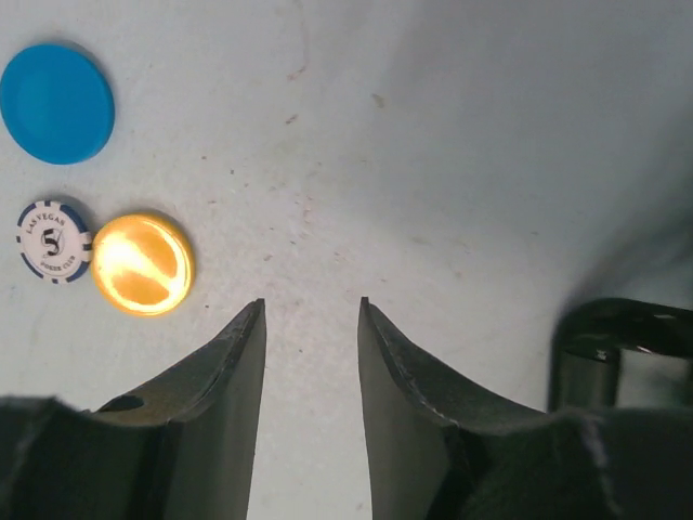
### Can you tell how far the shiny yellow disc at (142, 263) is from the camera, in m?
0.212

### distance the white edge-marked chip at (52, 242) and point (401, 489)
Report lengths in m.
0.207

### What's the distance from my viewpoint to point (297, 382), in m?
0.233

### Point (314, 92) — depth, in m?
0.196

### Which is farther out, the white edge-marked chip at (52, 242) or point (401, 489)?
white edge-marked chip at (52, 242)

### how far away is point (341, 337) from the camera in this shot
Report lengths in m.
0.226

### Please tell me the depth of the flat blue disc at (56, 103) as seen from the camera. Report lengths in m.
0.193

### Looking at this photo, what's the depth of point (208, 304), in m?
0.222

